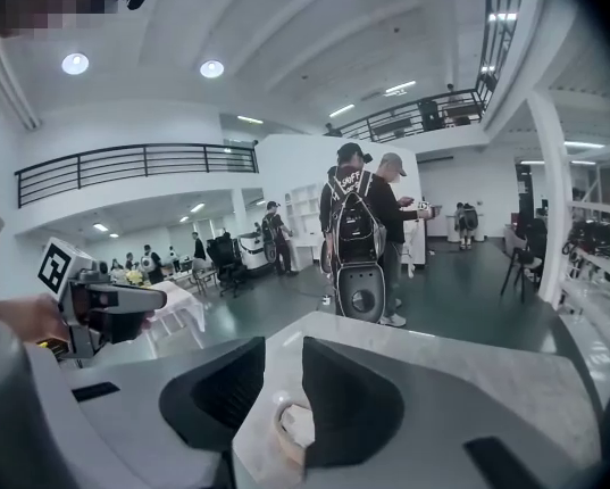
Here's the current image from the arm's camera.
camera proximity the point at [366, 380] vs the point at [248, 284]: The point at [366, 380].
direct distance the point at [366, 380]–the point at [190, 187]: 421 centimetres.
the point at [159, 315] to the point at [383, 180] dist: 216 centimetres.
